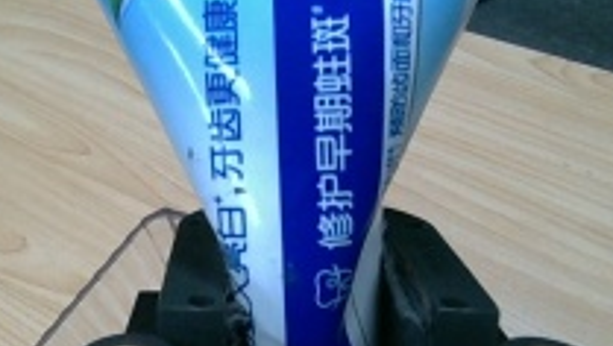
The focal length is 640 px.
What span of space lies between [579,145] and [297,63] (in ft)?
0.86

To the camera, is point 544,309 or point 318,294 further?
point 544,309

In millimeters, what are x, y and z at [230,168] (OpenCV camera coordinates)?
(-10, 0, 79)

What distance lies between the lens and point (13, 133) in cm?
35.4

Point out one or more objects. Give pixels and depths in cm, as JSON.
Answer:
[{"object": "toothpaste tube", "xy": [303, 77], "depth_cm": 7.7}]

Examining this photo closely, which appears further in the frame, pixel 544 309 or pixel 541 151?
pixel 541 151

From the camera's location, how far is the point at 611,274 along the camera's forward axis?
26.2 centimetres

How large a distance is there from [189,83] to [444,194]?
23.1 centimetres

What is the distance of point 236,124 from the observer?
3.09 inches

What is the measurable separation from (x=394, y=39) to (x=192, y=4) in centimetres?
2.4

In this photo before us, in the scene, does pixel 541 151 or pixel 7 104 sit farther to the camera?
pixel 7 104

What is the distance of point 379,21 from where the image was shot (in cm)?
7.7

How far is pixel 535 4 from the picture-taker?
4.757 ft

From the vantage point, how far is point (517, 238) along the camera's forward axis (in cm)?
27.7

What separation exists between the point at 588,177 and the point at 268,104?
0.25 m

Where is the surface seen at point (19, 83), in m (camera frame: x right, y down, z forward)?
(-0.176, -0.055, 0.383)

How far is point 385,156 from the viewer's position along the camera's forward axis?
8.1 centimetres

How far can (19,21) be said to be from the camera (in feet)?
1.40
